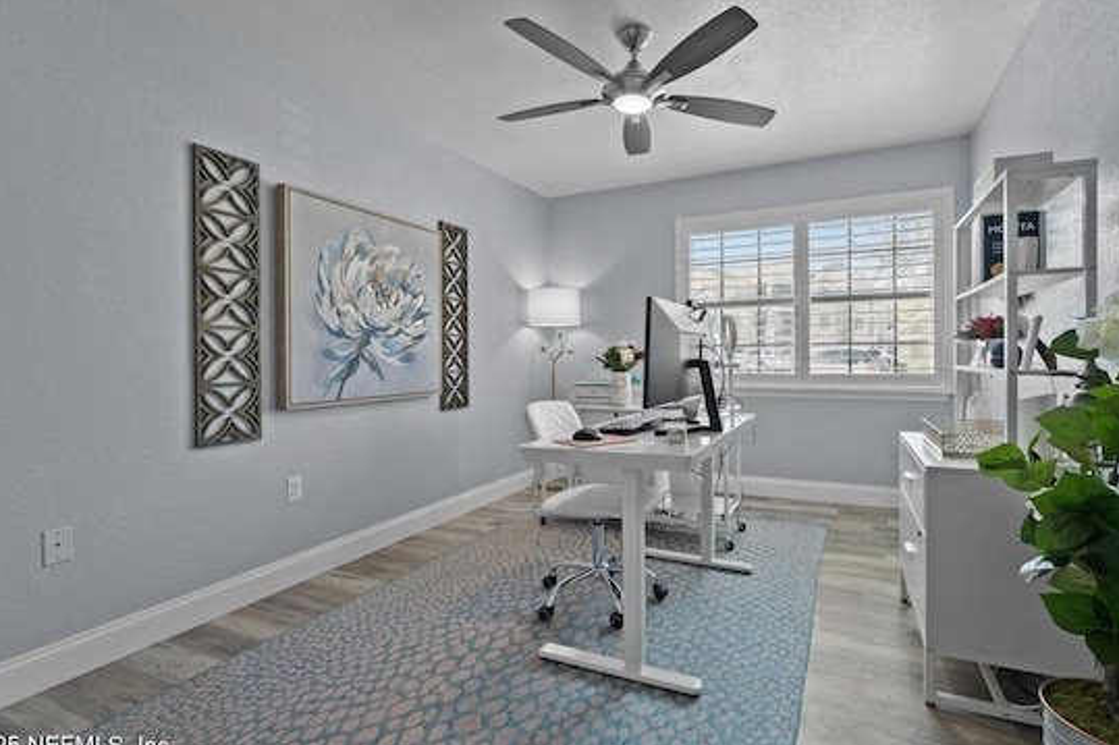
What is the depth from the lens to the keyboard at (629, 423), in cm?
235.1
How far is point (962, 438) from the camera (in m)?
1.887
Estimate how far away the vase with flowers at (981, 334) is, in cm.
209.0
